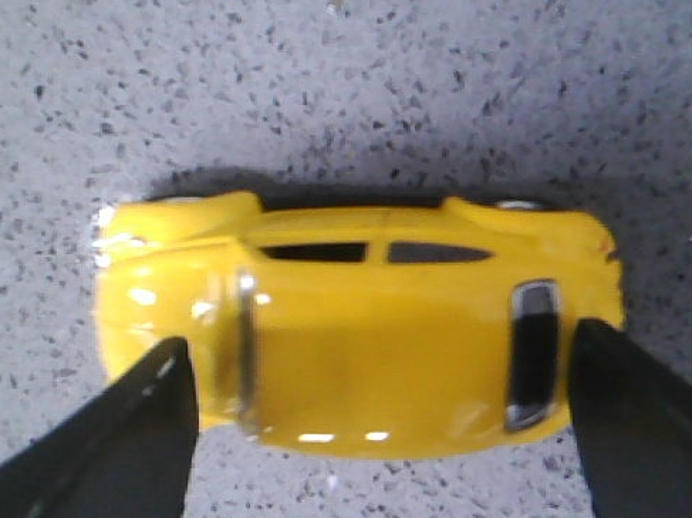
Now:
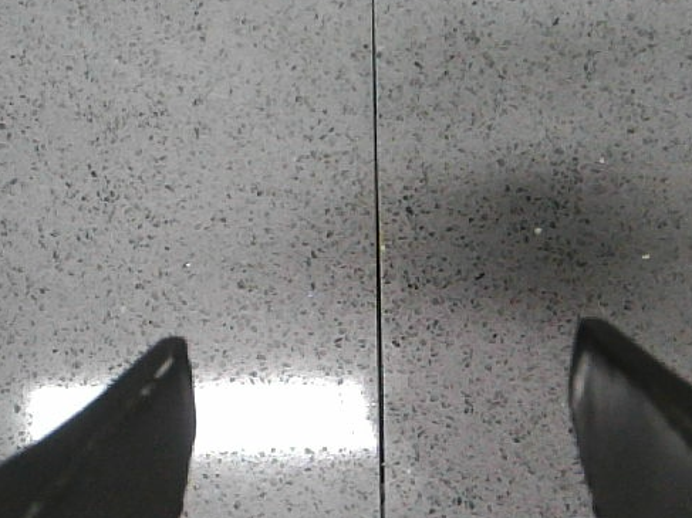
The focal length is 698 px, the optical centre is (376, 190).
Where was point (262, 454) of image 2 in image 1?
out of view
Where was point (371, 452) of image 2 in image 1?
out of view
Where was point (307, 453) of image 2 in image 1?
out of view
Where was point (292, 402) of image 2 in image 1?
out of view
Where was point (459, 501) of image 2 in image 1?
out of view
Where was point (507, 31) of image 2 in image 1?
out of view
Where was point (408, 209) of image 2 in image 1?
out of view
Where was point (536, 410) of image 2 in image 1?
out of view
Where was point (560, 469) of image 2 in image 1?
out of view
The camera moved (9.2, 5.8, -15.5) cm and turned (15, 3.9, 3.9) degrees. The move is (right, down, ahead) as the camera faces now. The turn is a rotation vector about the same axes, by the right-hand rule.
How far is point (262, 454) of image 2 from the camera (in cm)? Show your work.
Same point in image 1: out of view, so can't triangulate
Estimated depth ≈ 28.6 cm
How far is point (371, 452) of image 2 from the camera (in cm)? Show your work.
Same point in image 1: out of view, so can't triangulate
Estimated depth ≈ 28.6 cm
